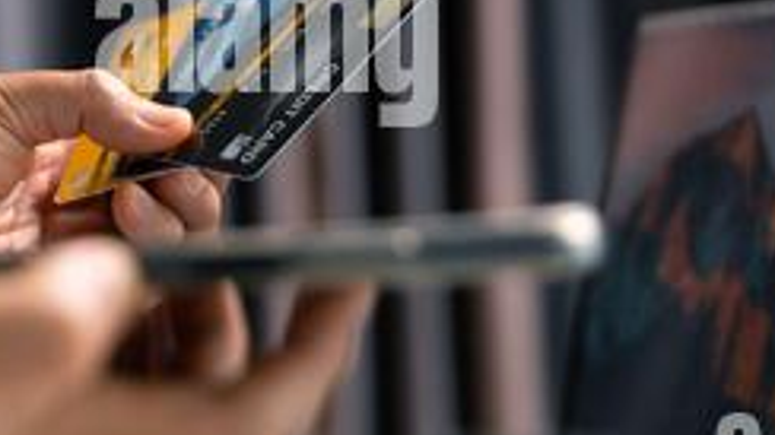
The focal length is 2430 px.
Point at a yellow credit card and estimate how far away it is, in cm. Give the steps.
Pixel: (141, 77)
Endpoints: (61, 204), (182, 7)
Apparent size = √((182 − 61)² + (204 − 7)²) = 231 px
Actual size ≈ 5.2 cm
Distance from the camera = focal length × actual size ÷ apparent size = 2430 × 5.2 ÷ 231 = 54.7 cm
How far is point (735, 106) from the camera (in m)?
0.461
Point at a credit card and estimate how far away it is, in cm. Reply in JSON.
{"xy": [249, 68], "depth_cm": 48.5}
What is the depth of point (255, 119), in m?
0.483
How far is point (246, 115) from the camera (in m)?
0.487
